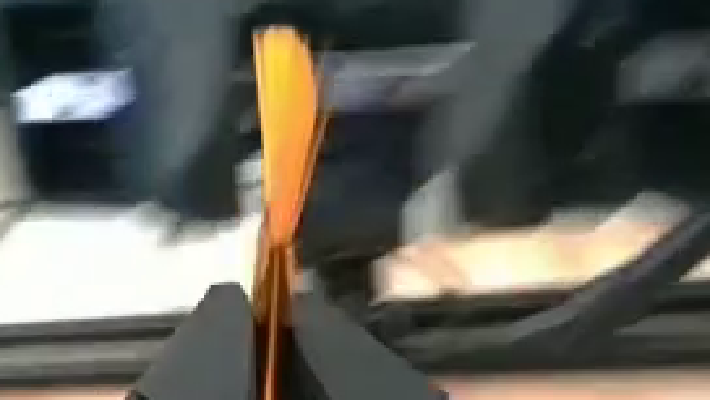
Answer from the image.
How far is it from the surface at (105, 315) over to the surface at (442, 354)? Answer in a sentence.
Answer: Measured in 3D, the distance from the surface at (105, 315) to the surface at (442, 354) is 10.7 in.
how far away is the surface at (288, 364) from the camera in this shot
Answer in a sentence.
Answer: From where the picture was taken, the surface at (288, 364) is about 3.6 in away.
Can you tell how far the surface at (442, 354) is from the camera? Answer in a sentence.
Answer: The camera's distance to the surface at (442, 354) comes out to 22.3 in.
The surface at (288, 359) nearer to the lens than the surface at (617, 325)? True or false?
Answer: True
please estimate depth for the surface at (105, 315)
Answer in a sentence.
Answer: The photo places the surface at (105, 315) at a depth of 26.1 in.
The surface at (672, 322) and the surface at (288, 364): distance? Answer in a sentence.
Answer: The distance separating the surface at (672, 322) and the surface at (288, 364) is roughly 20.6 in.
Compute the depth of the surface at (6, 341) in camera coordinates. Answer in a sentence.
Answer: The surface at (6, 341) has a depth from the camera of 25.1 in.
